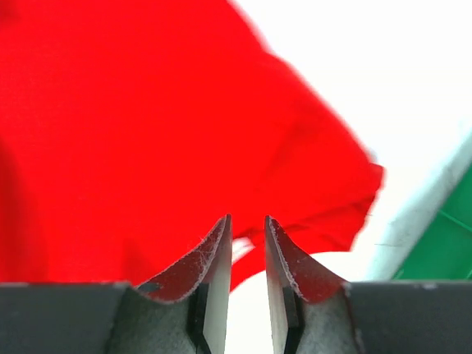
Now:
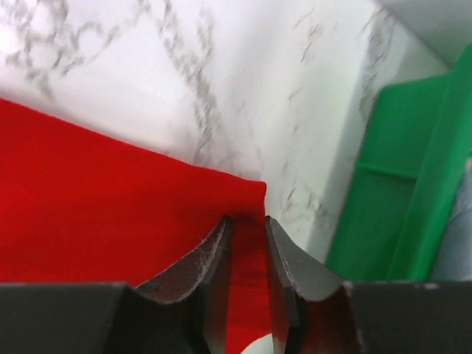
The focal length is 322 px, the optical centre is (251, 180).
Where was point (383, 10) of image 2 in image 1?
out of view
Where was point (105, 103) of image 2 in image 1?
out of view
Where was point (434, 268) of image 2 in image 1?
out of view
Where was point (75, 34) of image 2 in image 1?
out of view
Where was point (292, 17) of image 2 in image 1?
out of view
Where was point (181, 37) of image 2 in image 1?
out of view
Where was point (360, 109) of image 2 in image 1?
out of view
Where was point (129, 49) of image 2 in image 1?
out of view
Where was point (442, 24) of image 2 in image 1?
out of view
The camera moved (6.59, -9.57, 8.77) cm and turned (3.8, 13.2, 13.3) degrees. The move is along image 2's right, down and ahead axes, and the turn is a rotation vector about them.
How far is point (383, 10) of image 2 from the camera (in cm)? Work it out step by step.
Same point in image 1: out of view, so can't triangulate
Estimated depth ≈ 17.1 cm
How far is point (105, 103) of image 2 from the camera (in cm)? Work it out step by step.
Same point in image 1: out of view, so can't triangulate
Estimated depth ≈ 12.1 cm
